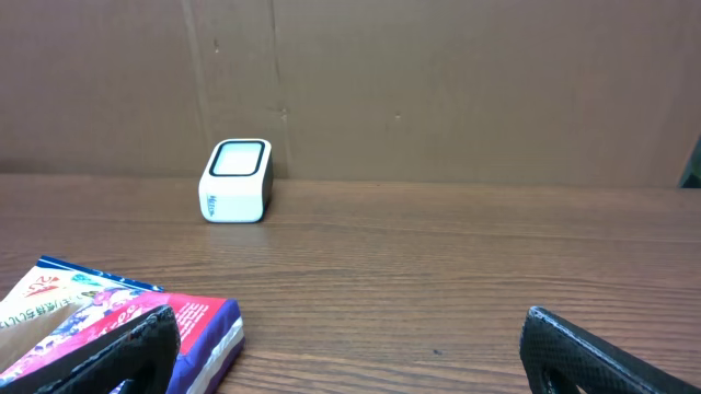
- camera to the surface at (645, 352) distance pls
Give it in cm.
- Looks like 29.9 cm.
- So is the surface at (134, 79) further from the camera than 100 cm, would you say? Reply YES or NO.
- NO.
- State how much farther from the camera the surface at (536, 230) is than the surface at (84, 305). Give it in cm.
- 19.4 cm behind.
- Give me the range from the camera to the surface at (320, 181). Give it in cm.
- Somewhere near 63.9 cm.
- Tell me: the surface at (253, 216) or the surface at (98, 35), which is nearer the camera?
- The surface at (253, 216) is closer to the camera.
